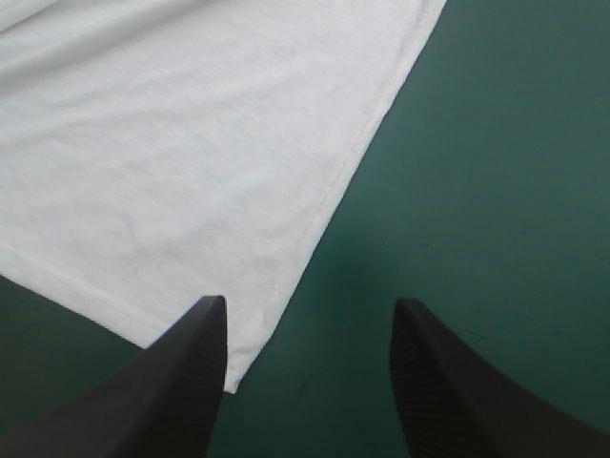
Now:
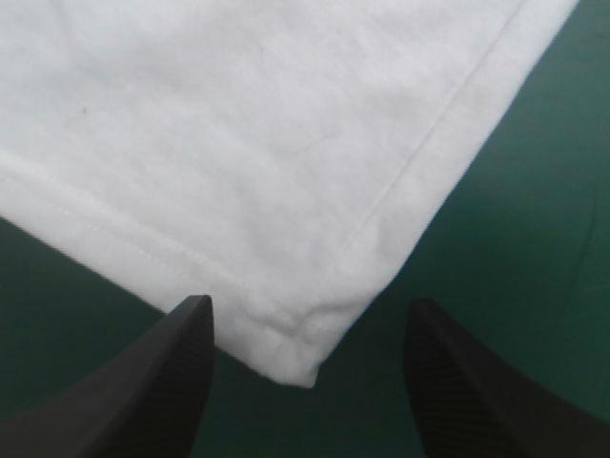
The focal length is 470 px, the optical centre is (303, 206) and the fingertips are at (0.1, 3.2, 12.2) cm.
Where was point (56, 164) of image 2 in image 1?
[120, 293]
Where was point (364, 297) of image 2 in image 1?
[258, 345]
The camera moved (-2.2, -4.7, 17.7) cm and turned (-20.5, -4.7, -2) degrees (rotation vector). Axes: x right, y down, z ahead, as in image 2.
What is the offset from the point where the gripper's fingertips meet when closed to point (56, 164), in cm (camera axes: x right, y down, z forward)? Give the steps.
Match in image 1: (120, 293)
Lens distortion: small
Corrected for the turn = (120, 293) rotated by (20.5, 4.7, 2) degrees = (163, 117)
Disparity in x = 163 - 56 = 107 px
Pixels from centre = 163 - 303 = -140 px
Depth = (focal length * move right - pixels from centre * move ahead) / disparity = (470 * (-2.2) - (-140) * 17.7) / 107 = (-1034 - (-2478)) / 107 = 1444 / 107 = 13.5 cm
Right of the camera = (x - centre x) * depth / focal length = (56 - 303) * 13.5 / 470 = -7.1 cm
Down from the camera = (y - centre y) * depth / focal length = (164 - 206) * 13.5 / 470 = -1.2 cm
Offset = (right, down, depth) - fingertips = (-7.1, -1.2, 13.5) - (0.1, 3.2, 12.2) = (-7.2, -4.4, 1.3) cm
Between the fingers? no
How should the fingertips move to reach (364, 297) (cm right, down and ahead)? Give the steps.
Match in image 1: (258, 345)
Lens distortion: small
Corrected for the turn = (258, 345) rotated by (20.5, 4.7, 2) degrees = (296, 172)
Disparity in y = 172 - 297 = -125 px
Pixels from centre = 172 - 206 = -34 px
Depth = (focal length * move down - pixels from centre * move ahead) / disparity = (470 * (-4.7) - (-34) * 17.7) / (-125) = (-2209 - (-601.8)) / (-125) = -1607.2 / (-125) = 12.9 cm
Right of the camera = (x - centre x) * depth / focal length = (364 - 303) * 12.9 / 470 = 1.7 cm
Down from the camera = (y - centre y) * depth / focal length = (297 - 206) * 12.9 / 470 = 2.5 cm
Offset = (right, down, depth) - fingertips = (1.7, 2.5, 12.9) - (0.1, 3.2, 12.2) = (1.6, -0.7, 0.7) cm
Between the fingers? maybe
